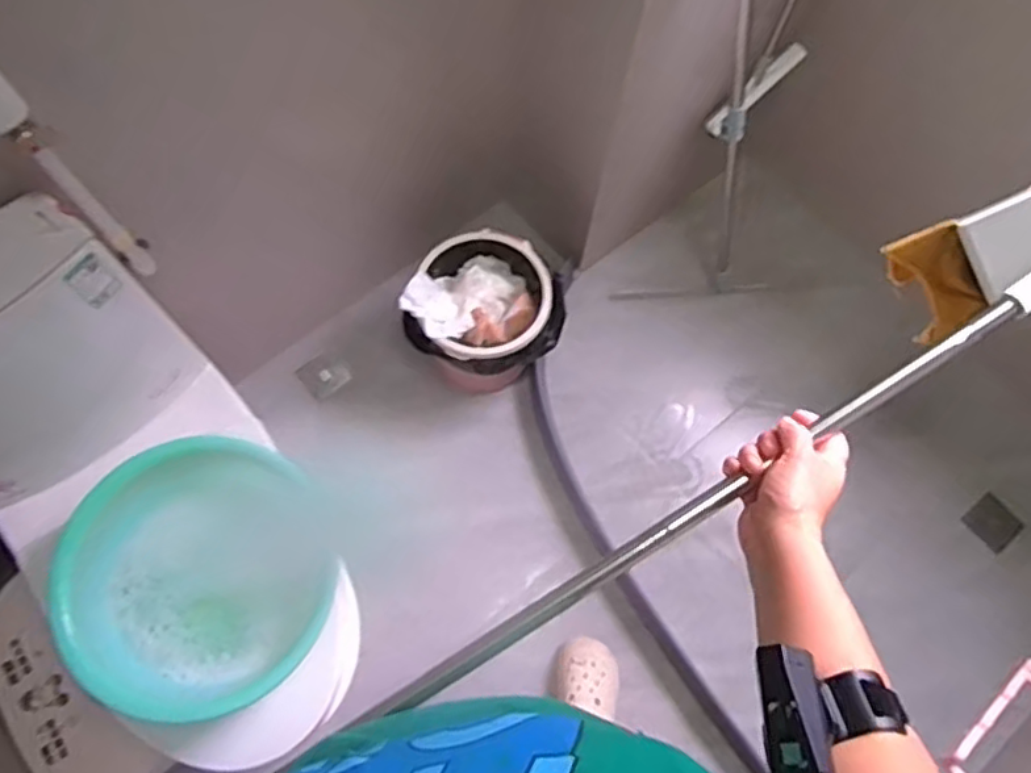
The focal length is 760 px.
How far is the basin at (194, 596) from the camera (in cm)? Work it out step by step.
Opposite edges: (48, 579), (338, 579)
Actual span ≈ 39.0 cm
Span in the image = 338 - 48 = 290 px
Distance = focal length × actual span / span in the image = 760 × 39.0 / 290 = 102.2 cm
